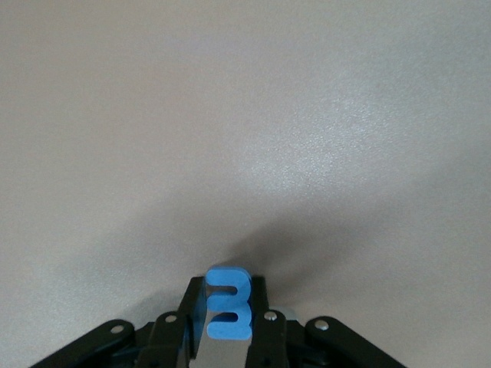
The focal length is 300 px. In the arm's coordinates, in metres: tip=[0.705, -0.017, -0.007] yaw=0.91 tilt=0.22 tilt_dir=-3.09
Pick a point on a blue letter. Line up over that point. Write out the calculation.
Blue letter: pixel (228, 303)
Spot straight below the gripper: (227, 293)
Offset right in the image: about 0.004 m
Offset up in the image: about 0.000 m
Image right, in the arm's axes = (cos(yaw), sin(yaw)) = (cos(0.91), sin(0.91)) = (0.614, 0.790)
Image up, in the arm's axes = (-sin(yaw), cos(yaw)) = (-0.790, 0.614)
Move = offset right * image right + offset up * image up = 0.004 * (0.614, 0.790) + 0.000 * (-0.790, 0.614) = (0.002, 0.003) m
Target = tip + move = (0.705, -0.017) + (0.002, 0.003) = (0.707, -0.014) m
Distance to move = sqrt(0.002^2 + 0.003^2) = 0.004 m
Already lined up (within 0.02 m)? 0.004 < 0.02, so yes
